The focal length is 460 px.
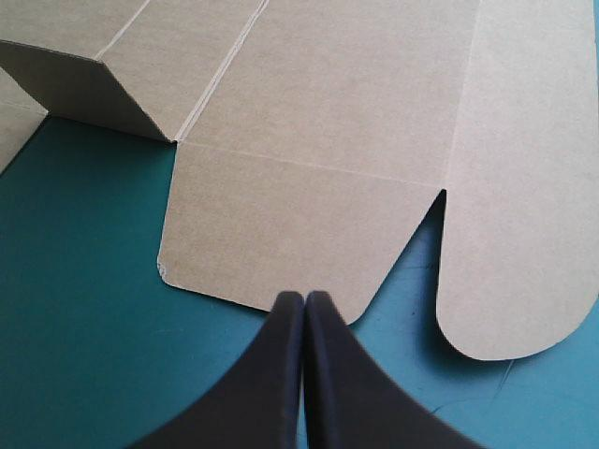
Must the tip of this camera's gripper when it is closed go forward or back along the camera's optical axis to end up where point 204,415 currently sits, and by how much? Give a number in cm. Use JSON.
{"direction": "back", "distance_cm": 5.6}

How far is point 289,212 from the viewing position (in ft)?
0.928

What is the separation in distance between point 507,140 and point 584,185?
0.054 meters

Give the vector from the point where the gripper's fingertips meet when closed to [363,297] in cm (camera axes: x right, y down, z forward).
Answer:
(3.4, 2.0, 13.1)

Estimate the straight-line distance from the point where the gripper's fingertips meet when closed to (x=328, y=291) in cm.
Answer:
13.5

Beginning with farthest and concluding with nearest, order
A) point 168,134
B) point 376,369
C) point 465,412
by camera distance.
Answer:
point 168,134
point 465,412
point 376,369

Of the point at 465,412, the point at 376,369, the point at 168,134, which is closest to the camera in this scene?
the point at 376,369

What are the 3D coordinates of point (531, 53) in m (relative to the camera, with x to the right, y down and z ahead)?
(0.181, -0.116, 0.364)

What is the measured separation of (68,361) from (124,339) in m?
0.028

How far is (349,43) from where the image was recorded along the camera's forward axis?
369 millimetres

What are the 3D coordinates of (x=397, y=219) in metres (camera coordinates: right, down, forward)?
(0.060, 0.010, 0.281)

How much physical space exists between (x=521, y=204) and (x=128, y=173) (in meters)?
0.249

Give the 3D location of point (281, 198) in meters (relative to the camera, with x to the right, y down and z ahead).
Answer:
(-0.011, -0.002, 0.288)

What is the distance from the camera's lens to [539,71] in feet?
1.156

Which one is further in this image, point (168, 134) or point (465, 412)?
point (168, 134)

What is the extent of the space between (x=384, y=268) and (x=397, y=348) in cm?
4.4

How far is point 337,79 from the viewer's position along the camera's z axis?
0.347 meters

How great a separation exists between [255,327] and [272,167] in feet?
0.344

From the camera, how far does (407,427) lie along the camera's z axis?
0.212 ft

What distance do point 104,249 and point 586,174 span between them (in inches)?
11.91

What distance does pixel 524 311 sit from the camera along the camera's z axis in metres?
0.249

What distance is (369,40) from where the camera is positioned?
37.1cm

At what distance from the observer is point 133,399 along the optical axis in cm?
22.8

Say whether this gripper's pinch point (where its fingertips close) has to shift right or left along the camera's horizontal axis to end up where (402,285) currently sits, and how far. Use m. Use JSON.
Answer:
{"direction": "right", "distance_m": 0.057}

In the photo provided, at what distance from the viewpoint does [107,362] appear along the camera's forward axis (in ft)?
0.780

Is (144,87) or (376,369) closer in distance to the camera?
(376,369)

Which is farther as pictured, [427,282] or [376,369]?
[427,282]
